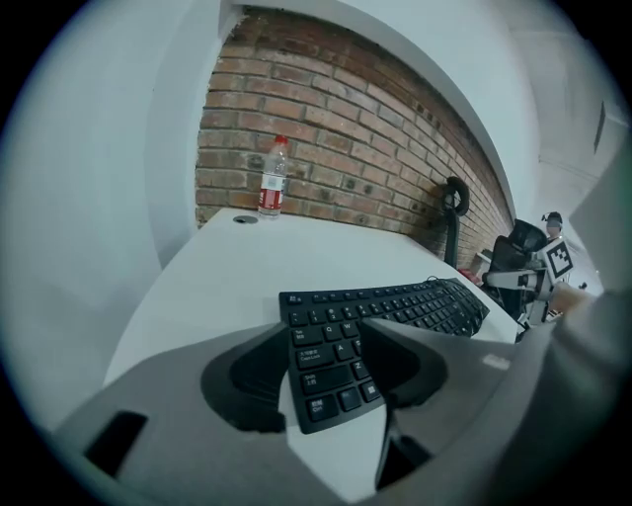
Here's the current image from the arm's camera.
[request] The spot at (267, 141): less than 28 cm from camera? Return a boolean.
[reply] False
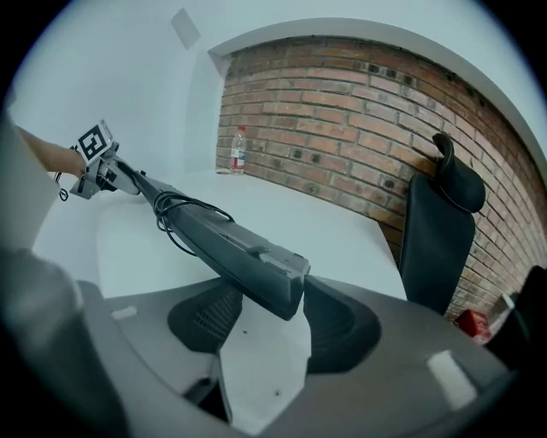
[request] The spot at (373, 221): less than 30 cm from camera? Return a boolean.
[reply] False
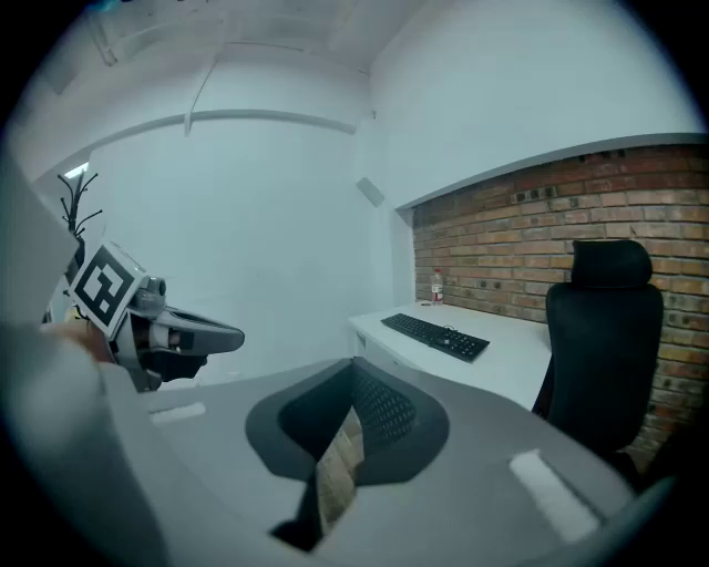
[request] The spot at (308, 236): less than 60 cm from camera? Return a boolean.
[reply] False
